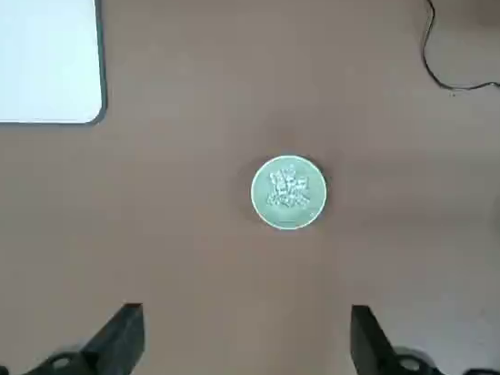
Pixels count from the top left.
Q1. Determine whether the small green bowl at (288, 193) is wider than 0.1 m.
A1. yes

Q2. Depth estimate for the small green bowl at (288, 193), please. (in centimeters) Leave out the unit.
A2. 59.4

